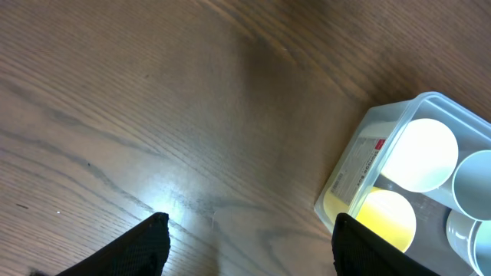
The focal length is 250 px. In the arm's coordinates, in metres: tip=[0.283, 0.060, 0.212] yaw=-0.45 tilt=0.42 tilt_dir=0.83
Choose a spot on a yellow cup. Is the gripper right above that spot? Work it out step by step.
Yellow cup: at (386, 215)
Where the gripper would land: (224, 154)
Offset right in the picture ≈ 0.164 m
Offset up in the picture ≈ -0.054 m
Picture right, in the arm's axes = (cos(yaw), sin(yaw)) = (cos(-0.45), sin(-0.45)) = (0.900, -0.435)
Picture up, in the arm's axes = (-sin(yaw), cos(yaw)) = (0.435, 0.900)
Move = offset right * picture right + offset up * picture up = 0.164 * (0.900, -0.435) + (-0.054) * (0.435, 0.900) = (0.124, -0.120) m
Target = tip + move = (0.283, 0.060) + (0.124, -0.120) = (0.407, -0.060) m
Length of the move = sqrt(0.124^2 + (-0.120)^2) = 0.173 m
Lined up (within 0.02 m)? 0.173 >= 0.02, so no
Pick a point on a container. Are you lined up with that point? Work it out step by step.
Container: at (355, 175)
Where the gripper would land: (224, 154)
Offset right in the picture ≈ 0.140 m
Offset up in the picture ≈ -0.016 m
Picture right, in the arm's axes = (cos(yaw), sin(yaw)) = (cos(-0.45), sin(-0.45)) = (0.900, -0.435)
Picture up, in the arm's axes = (-sin(yaw), cos(yaw)) = (0.435, 0.900)
Move = offset right * picture right + offset up * picture up = 0.140 * (0.900, -0.435) + (-0.016) * (0.435, 0.900) = (0.119, -0.075) m
Target = tip + move = (0.283, 0.060) + (0.119, -0.075) = (0.402, -0.015) m
Length of the move = sqrt(0.119^2 + (-0.075)^2) = 0.141 m
Lined up (within 0.02 m)? 0.141 >= 0.02, so no
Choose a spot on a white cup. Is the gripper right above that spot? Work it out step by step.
White cup: at (462, 194)
Where the gripper would land: (224, 154)
Offset right in the picture ≈ 0.254 m
Offset up in the picture ≈ -0.034 m
Picture right, in the arm's axes = (cos(yaw), sin(yaw)) = (cos(-0.45), sin(-0.45)) = (0.900, -0.435)
Picture up, in the arm's axes = (-sin(yaw), cos(yaw)) = (0.435, 0.900)
Move = offset right * picture right + offset up * picture up = 0.254 * (0.900, -0.435) + (-0.034) * (0.435, 0.900) = (0.214, -0.141) m
Target = tip + move = (0.283, 0.060) + (0.214, -0.141) = (0.497, -0.081) m
Length of the move = sqrt(0.214^2 + (-0.141)^2) = 0.256 m
Lined up (within 0.02 m)? 0.256 >= 0.02, so no
